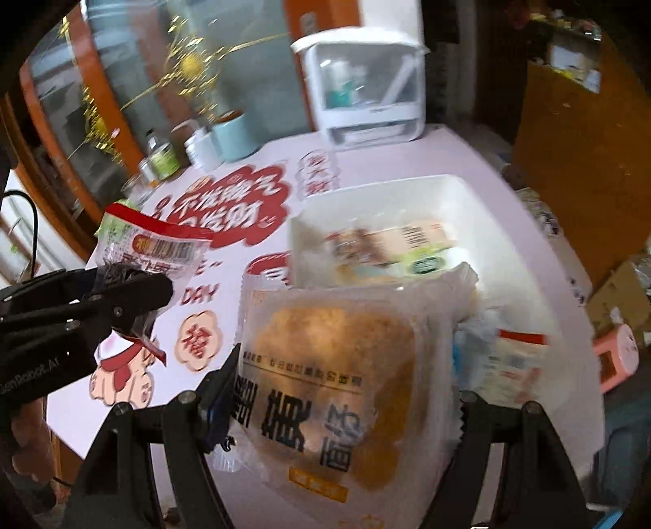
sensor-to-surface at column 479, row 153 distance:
173.6 centimetres
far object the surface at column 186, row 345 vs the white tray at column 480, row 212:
The surface at column 186, row 345
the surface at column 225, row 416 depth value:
7.8 centimetres
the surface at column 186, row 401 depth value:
7.0 centimetres
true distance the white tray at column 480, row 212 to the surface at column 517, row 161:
199.4 centimetres
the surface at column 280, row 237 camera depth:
39.1 centimetres
